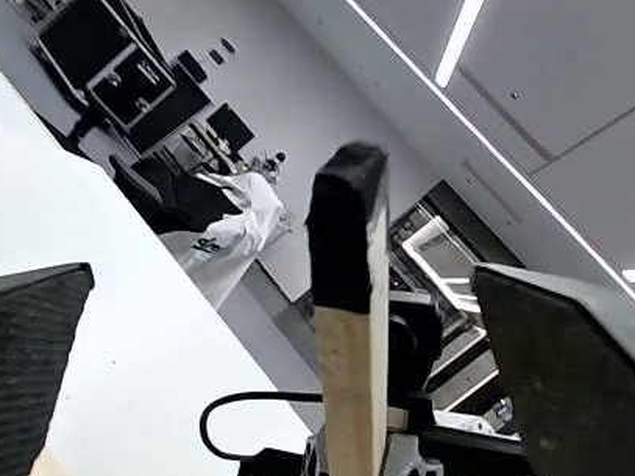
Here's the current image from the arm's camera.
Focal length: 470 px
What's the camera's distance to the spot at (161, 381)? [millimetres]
About 464 mm.
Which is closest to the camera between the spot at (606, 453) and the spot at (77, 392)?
The spot at (606, 453).
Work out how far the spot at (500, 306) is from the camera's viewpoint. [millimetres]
About 82 mm.
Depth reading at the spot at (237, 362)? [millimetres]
About 693 mm.
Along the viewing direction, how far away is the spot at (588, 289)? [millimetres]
About 70 mm.
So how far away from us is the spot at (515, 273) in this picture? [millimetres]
About 82 mm.
